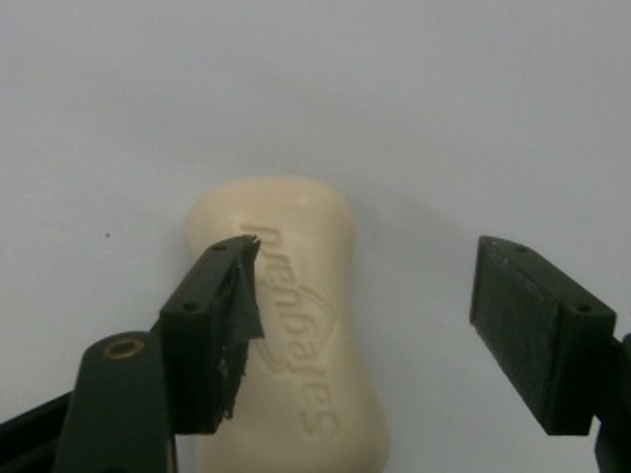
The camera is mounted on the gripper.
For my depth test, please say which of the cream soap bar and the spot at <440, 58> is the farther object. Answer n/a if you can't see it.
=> spot at <440, 58>
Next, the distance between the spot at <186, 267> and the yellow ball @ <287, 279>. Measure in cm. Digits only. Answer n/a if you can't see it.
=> n/a
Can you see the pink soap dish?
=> no
